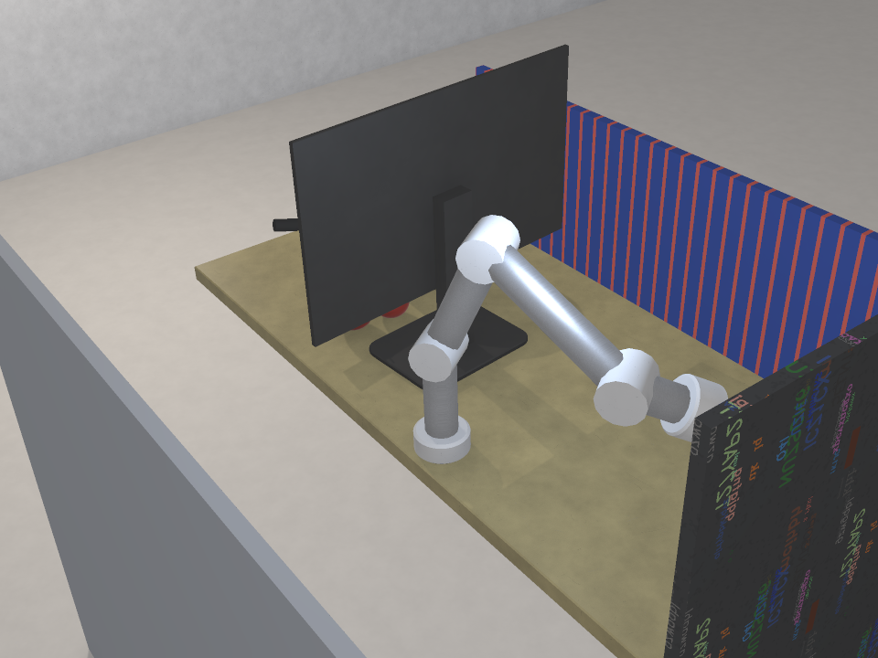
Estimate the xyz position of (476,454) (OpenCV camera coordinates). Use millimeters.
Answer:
(53, 177, 1524)

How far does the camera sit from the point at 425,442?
4.910 ft

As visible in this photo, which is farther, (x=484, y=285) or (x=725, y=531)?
(x=484, y=285)

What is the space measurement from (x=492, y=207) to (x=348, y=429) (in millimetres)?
1282

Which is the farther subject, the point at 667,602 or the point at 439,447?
the point at 439,447

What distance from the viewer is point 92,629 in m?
2.092

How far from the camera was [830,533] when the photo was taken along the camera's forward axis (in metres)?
1.238

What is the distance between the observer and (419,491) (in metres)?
2.630

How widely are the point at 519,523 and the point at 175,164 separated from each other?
10.451 feet

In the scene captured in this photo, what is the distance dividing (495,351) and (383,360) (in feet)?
0.582

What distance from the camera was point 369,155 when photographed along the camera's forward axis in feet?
4.807

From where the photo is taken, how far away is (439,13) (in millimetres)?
5148

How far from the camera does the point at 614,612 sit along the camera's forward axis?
4.195ft

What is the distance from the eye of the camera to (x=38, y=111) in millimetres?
4136

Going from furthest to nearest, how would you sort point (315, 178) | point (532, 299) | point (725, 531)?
point (315, 178)
point (532, 299)
point (725, 531)

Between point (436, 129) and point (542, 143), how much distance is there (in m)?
0.235

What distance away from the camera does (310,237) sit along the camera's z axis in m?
1.455

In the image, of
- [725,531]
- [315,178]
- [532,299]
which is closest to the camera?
[725,531]

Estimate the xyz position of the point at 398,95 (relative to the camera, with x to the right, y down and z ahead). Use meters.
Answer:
(-0.180, -1.031, 4.772)

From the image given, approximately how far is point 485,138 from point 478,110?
0.050m

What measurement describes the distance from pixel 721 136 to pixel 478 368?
9.666 feet

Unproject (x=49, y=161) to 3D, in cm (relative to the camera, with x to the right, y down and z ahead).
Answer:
(-152.8, -65.9, 424.6)

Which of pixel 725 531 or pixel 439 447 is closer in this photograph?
pixel 725 531
